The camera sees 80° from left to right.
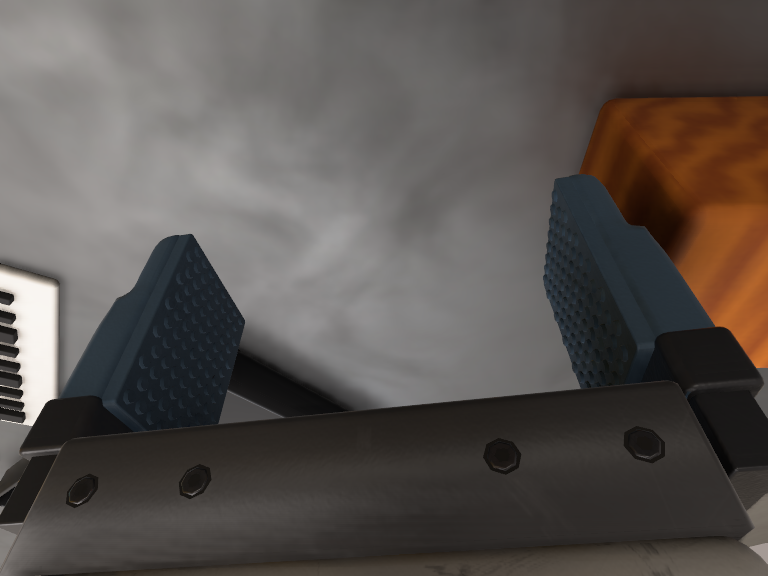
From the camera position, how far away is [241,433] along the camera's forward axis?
6.9cm

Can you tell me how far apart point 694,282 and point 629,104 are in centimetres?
5.6

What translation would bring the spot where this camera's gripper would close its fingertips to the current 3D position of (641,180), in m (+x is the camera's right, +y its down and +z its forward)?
(0.067, -0.019, -0.015)

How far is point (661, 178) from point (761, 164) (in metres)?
0.024

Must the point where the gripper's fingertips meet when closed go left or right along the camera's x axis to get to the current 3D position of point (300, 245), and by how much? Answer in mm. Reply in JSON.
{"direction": "left", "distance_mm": 31}

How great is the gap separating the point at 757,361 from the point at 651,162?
71mm

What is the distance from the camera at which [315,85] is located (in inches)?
5.31

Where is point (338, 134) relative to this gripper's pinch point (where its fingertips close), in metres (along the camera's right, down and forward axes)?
(-0.013, -0.041, 0.015)

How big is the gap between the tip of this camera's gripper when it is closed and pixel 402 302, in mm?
74

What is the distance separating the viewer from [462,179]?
0.519 feet

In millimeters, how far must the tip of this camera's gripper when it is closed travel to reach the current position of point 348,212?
43

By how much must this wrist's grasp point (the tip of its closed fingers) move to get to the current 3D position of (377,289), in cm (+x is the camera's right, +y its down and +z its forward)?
(-0.1, 0.9, 6.6)

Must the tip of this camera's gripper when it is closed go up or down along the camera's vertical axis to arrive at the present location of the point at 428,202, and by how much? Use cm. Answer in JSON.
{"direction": "up", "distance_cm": 2.3}

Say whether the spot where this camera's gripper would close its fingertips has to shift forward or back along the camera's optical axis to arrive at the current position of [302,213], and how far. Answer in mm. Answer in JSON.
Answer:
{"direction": "forward", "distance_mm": 37}

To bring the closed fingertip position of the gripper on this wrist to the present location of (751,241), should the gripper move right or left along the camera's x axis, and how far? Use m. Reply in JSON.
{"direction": "right", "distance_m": 0.083}

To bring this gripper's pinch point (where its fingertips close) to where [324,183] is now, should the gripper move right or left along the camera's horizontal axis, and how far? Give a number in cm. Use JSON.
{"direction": "left", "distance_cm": 1.9}

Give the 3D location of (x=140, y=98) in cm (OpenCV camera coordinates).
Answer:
(-7.3, -5.7, 13.7)

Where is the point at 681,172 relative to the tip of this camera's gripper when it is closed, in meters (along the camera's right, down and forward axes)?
(0.071, -0.019, -0.025)

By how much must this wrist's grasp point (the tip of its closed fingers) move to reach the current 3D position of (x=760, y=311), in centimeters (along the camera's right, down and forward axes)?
(9.9, 1.4, -1.3)

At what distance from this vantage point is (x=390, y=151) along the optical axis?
0.150 meters
